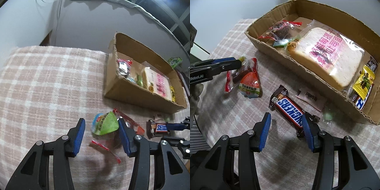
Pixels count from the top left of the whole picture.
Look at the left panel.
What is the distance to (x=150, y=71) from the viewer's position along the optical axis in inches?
7.06

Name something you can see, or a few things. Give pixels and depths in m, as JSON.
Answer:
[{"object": "checked cloth", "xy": [44, 90], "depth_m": 0.138}, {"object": "green-topped jelly packet", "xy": [105, 125], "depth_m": 0.109}]

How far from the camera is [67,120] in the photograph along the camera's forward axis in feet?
0.43

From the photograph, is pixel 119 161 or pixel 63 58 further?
pixel 63 58

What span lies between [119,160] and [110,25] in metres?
0.67

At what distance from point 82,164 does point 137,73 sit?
243 millimetres

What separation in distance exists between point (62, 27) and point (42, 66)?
1.685ft

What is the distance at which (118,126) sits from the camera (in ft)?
0.33

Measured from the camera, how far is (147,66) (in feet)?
0.61

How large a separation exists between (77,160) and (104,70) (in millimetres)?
183

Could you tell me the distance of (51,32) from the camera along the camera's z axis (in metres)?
0.47

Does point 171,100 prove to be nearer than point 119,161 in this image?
No

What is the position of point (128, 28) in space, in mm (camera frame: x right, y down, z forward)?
(223, -465, 468)

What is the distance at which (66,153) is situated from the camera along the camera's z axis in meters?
0.06

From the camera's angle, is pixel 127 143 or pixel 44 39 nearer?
pixel 127 143

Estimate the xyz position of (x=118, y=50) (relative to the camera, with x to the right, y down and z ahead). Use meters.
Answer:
(0.068, -0.129, 0.234)

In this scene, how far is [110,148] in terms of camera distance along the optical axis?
4.93 inches

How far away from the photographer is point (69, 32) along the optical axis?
0.50 m
